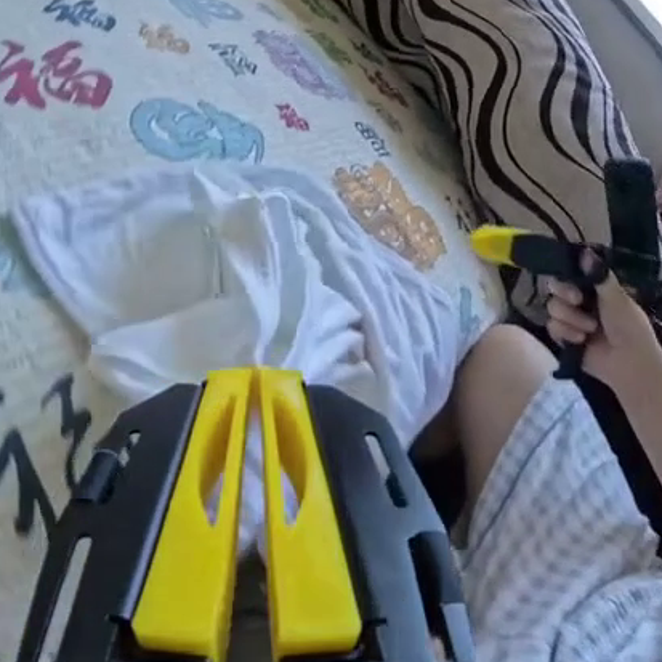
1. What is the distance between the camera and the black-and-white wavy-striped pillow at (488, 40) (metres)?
0.978m
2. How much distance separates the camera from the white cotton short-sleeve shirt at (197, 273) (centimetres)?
48.8cm
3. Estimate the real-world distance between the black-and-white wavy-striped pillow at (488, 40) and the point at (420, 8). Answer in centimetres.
22.6cm
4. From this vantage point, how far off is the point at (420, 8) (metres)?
1.061m
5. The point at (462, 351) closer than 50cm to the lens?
No
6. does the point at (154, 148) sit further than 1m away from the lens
No
